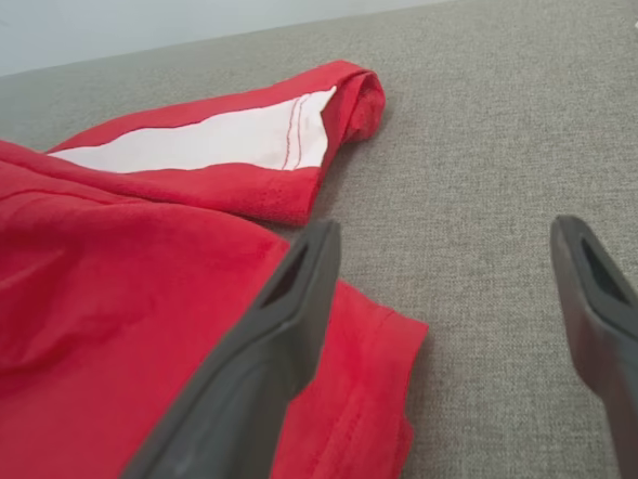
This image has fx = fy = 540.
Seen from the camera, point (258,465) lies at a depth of 7.7 cm.
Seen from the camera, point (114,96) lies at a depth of 38.0 cm.
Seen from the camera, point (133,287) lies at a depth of 20.7 cm.
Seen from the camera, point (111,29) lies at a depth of 65.2 cm.
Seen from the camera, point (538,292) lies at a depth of 15.9 cm.
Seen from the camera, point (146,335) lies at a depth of 19.8 cm.
